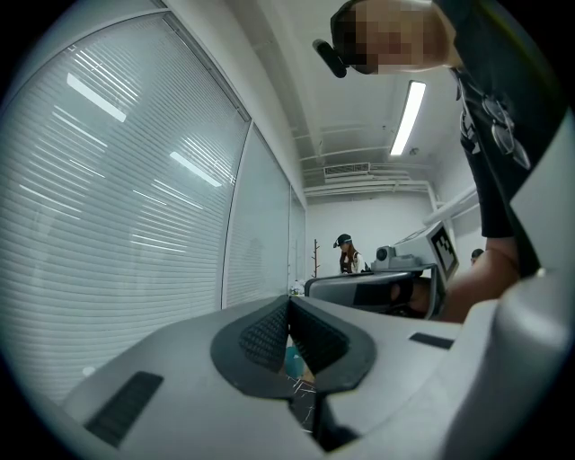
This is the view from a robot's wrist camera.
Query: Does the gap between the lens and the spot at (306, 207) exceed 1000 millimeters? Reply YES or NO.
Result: YES
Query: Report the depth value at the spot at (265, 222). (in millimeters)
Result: 1184 millimeters
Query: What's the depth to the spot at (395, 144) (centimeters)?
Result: 143.3 centimeters
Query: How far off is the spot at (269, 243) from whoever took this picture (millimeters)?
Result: 1233 millimeters
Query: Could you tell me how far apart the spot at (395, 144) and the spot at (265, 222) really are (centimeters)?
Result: 210.7 centimeters
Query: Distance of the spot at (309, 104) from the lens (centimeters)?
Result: 150.7 centimeters
